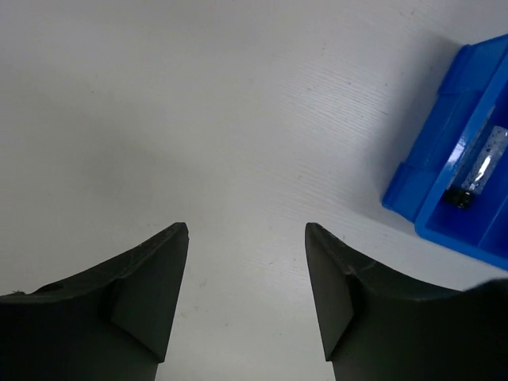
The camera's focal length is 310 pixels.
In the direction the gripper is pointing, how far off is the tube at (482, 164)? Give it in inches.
Roughly 6 inches.
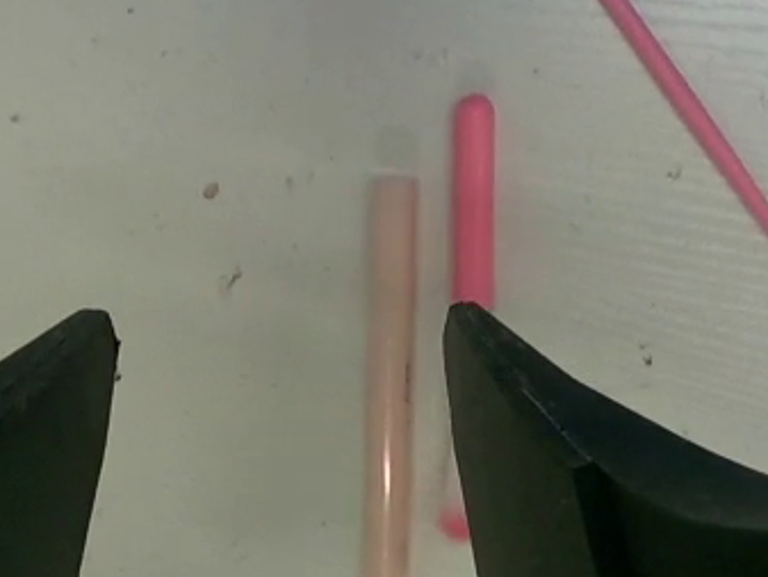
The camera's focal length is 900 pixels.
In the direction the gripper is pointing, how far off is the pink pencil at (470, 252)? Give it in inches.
Roughly 3 inches.
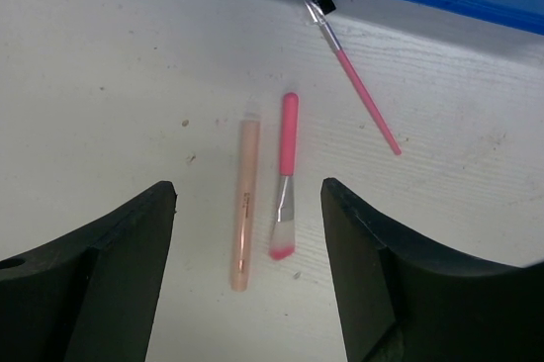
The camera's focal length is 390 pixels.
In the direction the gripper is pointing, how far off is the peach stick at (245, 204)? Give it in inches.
Roughly 3 inches.
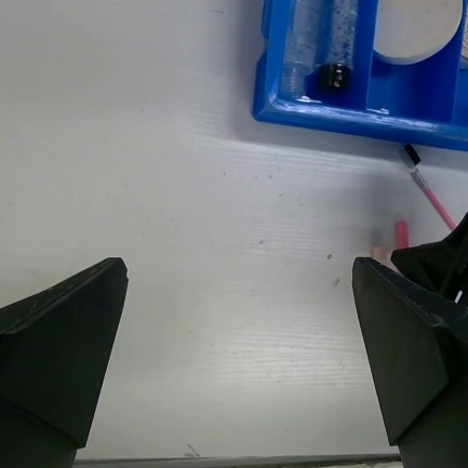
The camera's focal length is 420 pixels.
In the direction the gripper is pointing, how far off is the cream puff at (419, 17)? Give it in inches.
Roughly 11 inches.
